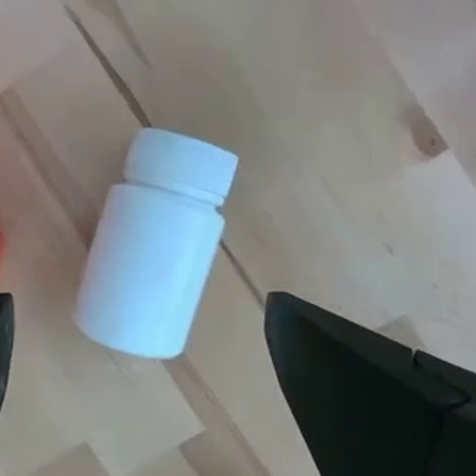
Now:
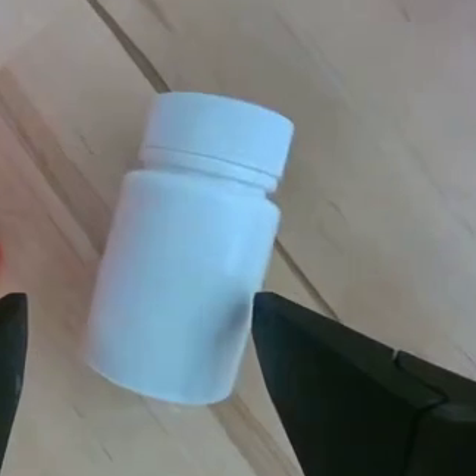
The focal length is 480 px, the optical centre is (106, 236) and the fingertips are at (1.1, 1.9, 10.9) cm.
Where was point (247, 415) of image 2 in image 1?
[190, 369]
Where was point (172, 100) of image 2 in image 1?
[151, 135]
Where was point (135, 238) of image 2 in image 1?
[121, 236]
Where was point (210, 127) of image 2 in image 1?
[179, 159]
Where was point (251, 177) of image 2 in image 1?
[207, 196]
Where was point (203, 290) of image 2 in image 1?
[168, 277]
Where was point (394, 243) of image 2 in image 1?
[304, 243]
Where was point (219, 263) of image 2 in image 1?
[180, 260]
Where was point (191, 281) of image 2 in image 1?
[160, 270]
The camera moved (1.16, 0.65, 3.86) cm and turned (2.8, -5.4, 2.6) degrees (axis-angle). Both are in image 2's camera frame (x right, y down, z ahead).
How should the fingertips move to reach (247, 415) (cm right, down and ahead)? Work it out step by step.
In image 1: (190, 369)
Lens distortion: small
With the camera's turn undone = (190, 369) rotated by (-2.8, 5.4, -2.6) degrees = (246, 393)
Disparity in y = 393 − 415 = -22 px
Pixels from centre = 393 − 236 = 157 px
Depth = (focal length × move down − pixels from centre × move ahead) ÷ disparity = (480 × 0.65 − 157 × 3.86) ÷ (-22) = (312 − 606.02) ÷ (-22) = -294.02 ÷ (-22) = 13.4 cm
Right of the camera = (x − centre x) × depth ÷ focal length = (247 − 106) × 13.4 ÷ 480 = 3.9 cm
Down from the camera = (y − centre y) × depth ÷ focal length = (415 − 236) × 13.4 ÷ 480 = 5.0 cm
Offset = (right, down, depth) − fingertips = (3.9, 5.0, 13.4) − (1.1, 1.9, 10.9) = (2.8, 3.1, 2.5) cm
Would the fingertips close on that exact spot? no
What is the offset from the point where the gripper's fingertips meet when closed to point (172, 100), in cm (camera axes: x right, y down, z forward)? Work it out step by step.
In image 1: (151, 135)
Lens distortion: small
With the camera's turn undone = (151, 135) rotated by (-2.8, 5.4, -2.6) degrees = (192, 155)
Disparity in y = 155 − 100 = 55 px
Pixels from centre = 155 − 236 = -81 px
Depth = (focal length × move down − pixels from centre × move ahead) ÷ disparity = (480 × 0.65 − (-81) × 3.86) ÷ 55 = (312 − (-312.66)) ÷ 55 = 624.66 ÷ 55 = 11.4 cm
Right of the camera = (x − centre x) × depth ÷ focal length = (172 − 106) × 11.4 ÷ 480 = 1.6 cm
Down from the camera = (y − centre y) × depth ÷ focal length = (100 − 236) × 11.4 ÷ 480 = -3.2 cm
Offset = (right, down, depth) − fingertips = (1.6, -3.2, 11.4) − (1.1, 1.9, 10.9) = (0.5, -5.1, 0.5) cm
Would the fingertips close on that exact spot? no
